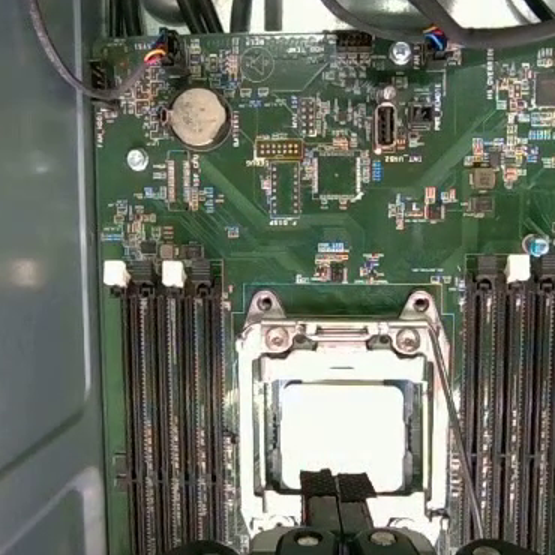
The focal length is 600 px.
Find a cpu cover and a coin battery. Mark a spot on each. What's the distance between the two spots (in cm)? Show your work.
Cpu cover: at (341, 336), depth: about 21.0 cm
Coin battery: at (197, 119), depth: about 20.7 cm
Offset across the image: about 9.1 cm
Depth offset = 21.0 - 20.7 = 0.3 cm
Distance = sqrt(offset across the image^2 + depth offset^2) = sqrt(9.1^2 + 0.3^2) = 9.1 cm
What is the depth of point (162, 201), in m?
0.217
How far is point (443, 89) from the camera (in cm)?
20.6
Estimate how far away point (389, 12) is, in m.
0.217
